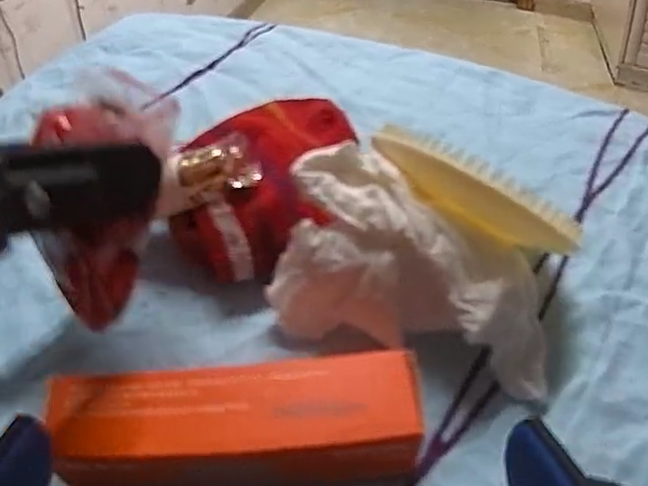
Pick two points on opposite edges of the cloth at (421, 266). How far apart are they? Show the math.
True size ≈ 7.2 cm
Edge pixels: (293, 231), (537, 299)
Size in pixels = sqrt((537 - 293)^2 + (299 - 231)^2) = 253 px
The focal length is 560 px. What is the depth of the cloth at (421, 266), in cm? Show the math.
Depth = focal length * true size / size in pixels = 560 * 7.2 / 253 = 15.9 cm
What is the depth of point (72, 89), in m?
0.291
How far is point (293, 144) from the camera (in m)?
0.192
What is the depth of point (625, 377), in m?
0.142
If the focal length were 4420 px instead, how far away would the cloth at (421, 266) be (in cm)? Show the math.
Depth = focal length * true size / size in pixels = 4420 * 7.2 / 253 = 125.8 cm
